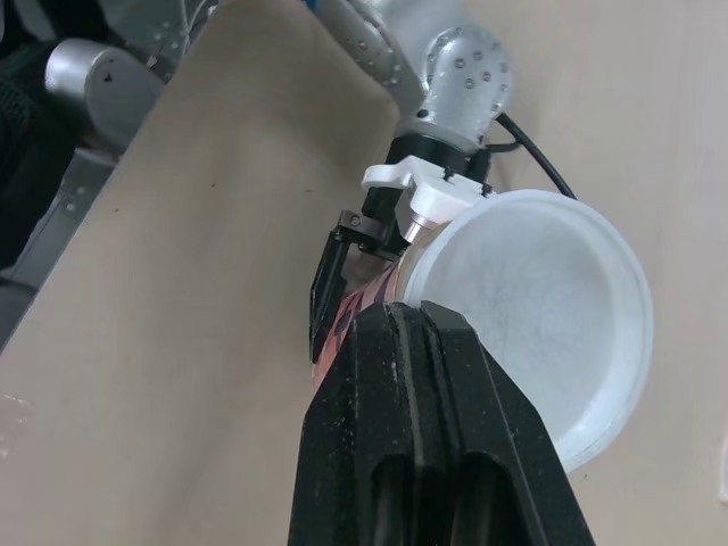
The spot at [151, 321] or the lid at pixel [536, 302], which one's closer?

the lid at pixel [536, 302]

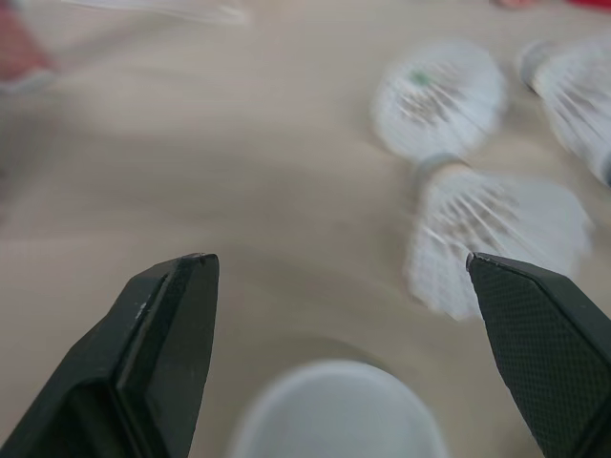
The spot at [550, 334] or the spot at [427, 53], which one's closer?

the spot at [550, 334]

